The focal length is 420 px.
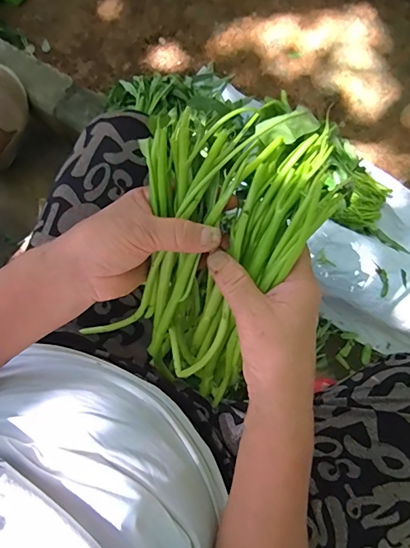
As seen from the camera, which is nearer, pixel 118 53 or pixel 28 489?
pixel 28 489

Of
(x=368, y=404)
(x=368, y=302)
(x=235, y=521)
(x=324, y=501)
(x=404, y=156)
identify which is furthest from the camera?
(x=404, y=156)

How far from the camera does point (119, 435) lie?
32.4 centimetres

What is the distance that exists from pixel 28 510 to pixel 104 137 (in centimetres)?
39.8

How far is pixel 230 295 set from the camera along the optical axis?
0.296 meters

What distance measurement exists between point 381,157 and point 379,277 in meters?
0.317

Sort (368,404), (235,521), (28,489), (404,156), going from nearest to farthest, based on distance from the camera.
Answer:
(28,489), (235,521), (368,404), (404,156)

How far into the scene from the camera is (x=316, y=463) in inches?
16.29

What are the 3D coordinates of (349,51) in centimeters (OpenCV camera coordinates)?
(32.9, -50.7, 96.5)

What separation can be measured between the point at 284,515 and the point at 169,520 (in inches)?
3.20

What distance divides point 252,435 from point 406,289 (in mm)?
530

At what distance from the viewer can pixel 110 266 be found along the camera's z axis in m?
0.303

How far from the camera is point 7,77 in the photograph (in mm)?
838

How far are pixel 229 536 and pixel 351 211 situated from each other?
0.597 m

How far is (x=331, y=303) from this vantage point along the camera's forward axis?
848 mm

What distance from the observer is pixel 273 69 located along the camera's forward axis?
3.150 ft

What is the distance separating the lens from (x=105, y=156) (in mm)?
497

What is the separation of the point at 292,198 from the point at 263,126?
6.0cm

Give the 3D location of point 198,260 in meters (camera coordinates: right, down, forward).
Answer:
(-0.005, -0.011, 0.340)

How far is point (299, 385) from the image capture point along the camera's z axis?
27.7 cm

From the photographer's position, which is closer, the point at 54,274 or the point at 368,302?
the point at 54,274

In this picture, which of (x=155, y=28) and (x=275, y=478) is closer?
(x=275, y=478)

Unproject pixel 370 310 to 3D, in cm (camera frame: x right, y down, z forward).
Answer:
(29.1, 6.4, 74.5)
